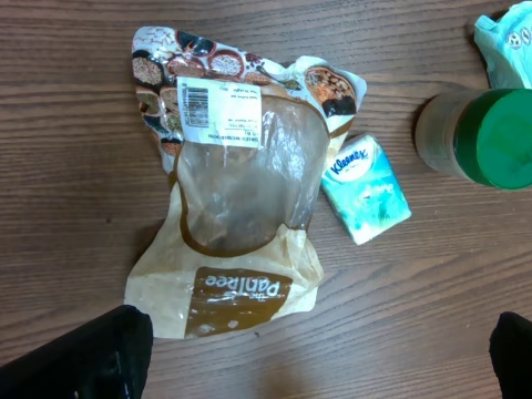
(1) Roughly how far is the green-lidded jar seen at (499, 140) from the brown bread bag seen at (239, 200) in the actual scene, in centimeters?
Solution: 17.7cm
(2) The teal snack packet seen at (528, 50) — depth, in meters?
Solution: 0.281m
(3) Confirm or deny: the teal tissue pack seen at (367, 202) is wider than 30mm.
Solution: yes
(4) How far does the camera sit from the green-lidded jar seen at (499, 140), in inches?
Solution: 9.0in
